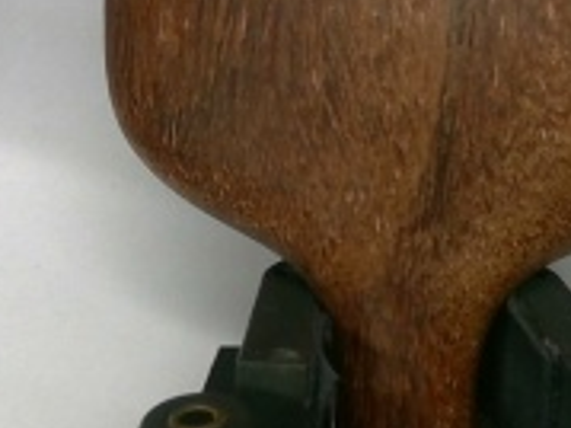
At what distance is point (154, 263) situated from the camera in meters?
0.12

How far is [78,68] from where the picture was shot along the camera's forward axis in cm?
12.7

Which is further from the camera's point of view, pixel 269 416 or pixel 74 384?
pixel 74 384

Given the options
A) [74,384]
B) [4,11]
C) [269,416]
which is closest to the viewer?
[269,416]

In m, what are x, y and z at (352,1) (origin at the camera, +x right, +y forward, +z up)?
(0.008, 0.078, 0.023)

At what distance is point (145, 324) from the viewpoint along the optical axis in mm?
112

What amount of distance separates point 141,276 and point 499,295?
0.199 ft

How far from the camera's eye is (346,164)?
78 mm

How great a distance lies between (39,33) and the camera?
130 millimetres

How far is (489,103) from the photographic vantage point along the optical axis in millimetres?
75

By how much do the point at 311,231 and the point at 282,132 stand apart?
0.45 inches

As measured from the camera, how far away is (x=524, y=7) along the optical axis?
0.07 meters

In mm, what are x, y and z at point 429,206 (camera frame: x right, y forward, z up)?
(16, 76, 1)

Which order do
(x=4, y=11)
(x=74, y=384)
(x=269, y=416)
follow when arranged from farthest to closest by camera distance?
(x=4, y=11) → (x=74, y=384) → (x=269, y=416)

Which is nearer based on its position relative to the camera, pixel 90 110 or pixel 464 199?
pixel 464 199

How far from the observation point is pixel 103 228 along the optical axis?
118 mm

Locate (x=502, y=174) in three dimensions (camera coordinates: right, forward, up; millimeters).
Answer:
(24, 75, 4)

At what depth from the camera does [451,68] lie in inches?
2.97

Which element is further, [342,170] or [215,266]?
[215,266]
